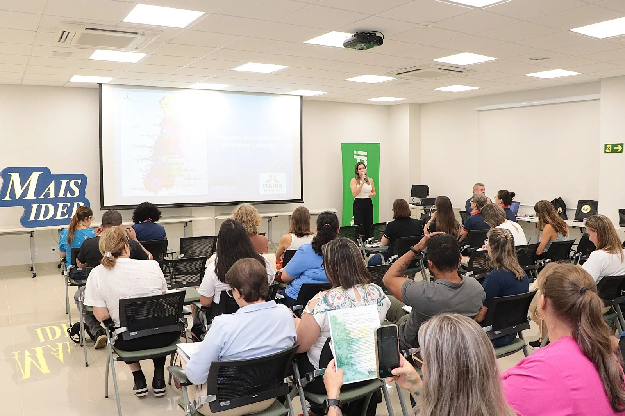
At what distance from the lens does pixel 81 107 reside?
9.06 metres

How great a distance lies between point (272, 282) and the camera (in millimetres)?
4016

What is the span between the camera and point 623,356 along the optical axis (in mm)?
2334

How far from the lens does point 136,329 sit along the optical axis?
11.1 ft

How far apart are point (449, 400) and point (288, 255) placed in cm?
369

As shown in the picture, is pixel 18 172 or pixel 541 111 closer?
pixel 18 172

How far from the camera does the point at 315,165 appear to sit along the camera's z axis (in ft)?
37.8

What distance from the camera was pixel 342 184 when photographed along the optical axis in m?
11.9

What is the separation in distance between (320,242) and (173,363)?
1.52 meters

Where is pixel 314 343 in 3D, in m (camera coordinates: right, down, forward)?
(0.01, 0.73, 2.76)

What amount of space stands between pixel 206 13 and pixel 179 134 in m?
4.97

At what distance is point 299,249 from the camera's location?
4051 millimetres

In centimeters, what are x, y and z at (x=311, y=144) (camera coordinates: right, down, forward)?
(-1, -142, 1141)

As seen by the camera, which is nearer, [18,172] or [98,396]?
[98,396]

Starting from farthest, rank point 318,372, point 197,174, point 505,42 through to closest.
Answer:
point 197,174 > point 505,42 > point 318,372

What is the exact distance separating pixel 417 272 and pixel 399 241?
2.62 meters

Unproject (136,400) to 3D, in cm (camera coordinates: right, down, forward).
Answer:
(-130, 142, 378)

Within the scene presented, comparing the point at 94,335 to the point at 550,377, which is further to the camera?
the point at 94,335

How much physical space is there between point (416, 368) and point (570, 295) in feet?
4.66

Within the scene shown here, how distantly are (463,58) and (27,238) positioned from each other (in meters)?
7.59

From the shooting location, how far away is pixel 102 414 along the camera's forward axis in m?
3.54

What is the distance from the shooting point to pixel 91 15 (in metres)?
4.66

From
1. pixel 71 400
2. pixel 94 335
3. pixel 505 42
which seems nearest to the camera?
pixel 71 400
